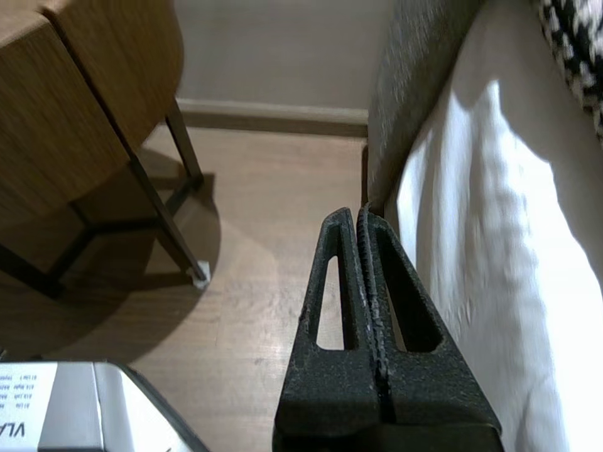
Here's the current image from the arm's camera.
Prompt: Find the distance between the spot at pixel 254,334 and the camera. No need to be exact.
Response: 711 mm

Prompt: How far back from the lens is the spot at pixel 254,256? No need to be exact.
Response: 789 mm

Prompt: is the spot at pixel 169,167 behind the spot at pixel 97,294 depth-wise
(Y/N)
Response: Y

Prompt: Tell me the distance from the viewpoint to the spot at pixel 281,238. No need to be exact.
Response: 808 mm

